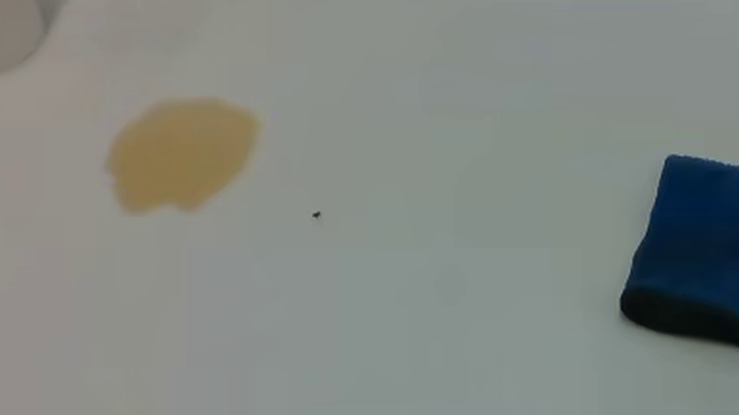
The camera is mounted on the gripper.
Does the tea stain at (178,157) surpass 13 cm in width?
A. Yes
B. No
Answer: B.
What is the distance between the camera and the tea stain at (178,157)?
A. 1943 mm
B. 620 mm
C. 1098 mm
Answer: B.
